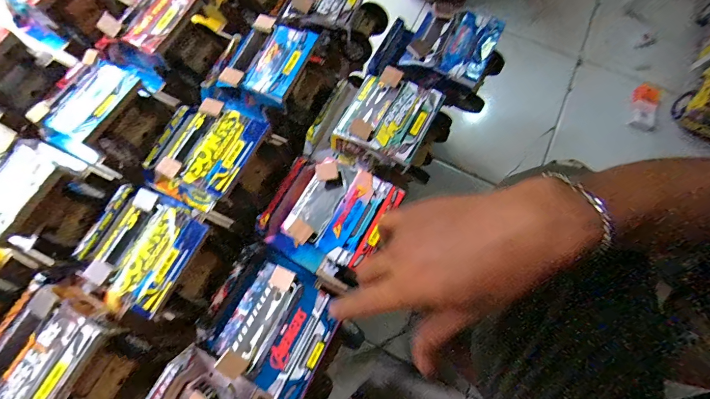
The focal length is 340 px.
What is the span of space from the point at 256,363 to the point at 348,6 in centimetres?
42.7

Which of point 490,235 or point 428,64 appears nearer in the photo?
point 490,235

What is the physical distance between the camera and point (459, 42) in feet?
1.416

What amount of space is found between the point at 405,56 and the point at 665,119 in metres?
0.663

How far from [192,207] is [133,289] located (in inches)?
5.21

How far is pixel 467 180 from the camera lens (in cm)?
73.9

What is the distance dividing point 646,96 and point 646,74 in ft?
0.251

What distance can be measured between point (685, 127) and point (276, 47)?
2.823 ft

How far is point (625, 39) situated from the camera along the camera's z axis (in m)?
0.893

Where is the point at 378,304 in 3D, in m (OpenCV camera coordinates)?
(0.016, 0.072, 0.239)

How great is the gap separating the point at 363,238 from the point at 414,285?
0.137 meters

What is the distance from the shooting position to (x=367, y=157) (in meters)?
0.428

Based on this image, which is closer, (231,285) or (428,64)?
(231,285)

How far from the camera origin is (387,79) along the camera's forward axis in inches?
16.34

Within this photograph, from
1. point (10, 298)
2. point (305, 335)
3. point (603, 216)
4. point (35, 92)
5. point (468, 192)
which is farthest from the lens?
point (468, 192)

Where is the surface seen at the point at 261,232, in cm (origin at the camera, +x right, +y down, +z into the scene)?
(-11.9, 4.2, 43.2)

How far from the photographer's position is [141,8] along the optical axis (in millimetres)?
432

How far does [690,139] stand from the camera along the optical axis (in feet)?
2.537

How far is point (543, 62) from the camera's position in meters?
0.771

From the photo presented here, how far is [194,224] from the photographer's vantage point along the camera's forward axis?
35.3 cm

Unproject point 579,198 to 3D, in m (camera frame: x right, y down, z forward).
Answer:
(0.132, -0.001, 0.206)

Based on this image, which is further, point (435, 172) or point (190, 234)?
point (435, 172)

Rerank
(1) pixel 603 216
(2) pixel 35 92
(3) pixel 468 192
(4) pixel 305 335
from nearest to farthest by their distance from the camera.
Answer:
(1) pixel 603 216
(4) pixel 305 335
(2) pixel 35 92
(3) pixel 468 192
